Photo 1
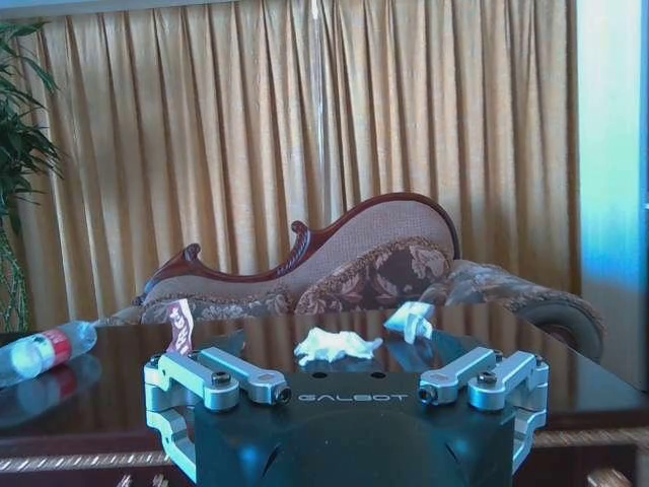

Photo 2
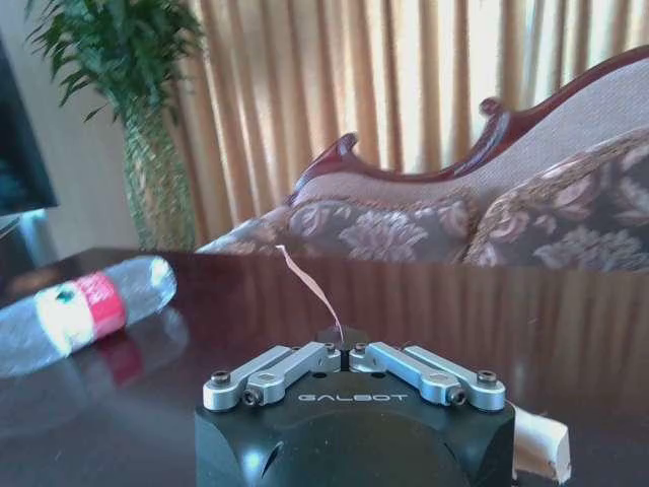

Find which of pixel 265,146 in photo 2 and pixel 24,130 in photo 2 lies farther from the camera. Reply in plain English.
From the camera's viewpoint, the farther of pixel 265,146 in photo 2 and pixel 24,130 in photo 2 is pixel 265,146 in photo 2.
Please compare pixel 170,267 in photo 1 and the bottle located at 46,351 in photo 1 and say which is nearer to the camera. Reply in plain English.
Of pixel 170,267 in photo 1 and the bottle located at 46,351 in photo 1, the one in front from the camera's view is the bottle located at 46,351 in photo 1.
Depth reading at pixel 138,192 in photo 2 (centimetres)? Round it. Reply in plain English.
Pixel 138,192 in photo 2 sits 198 cm from the camera.
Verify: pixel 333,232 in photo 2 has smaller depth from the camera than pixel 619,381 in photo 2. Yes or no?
No.
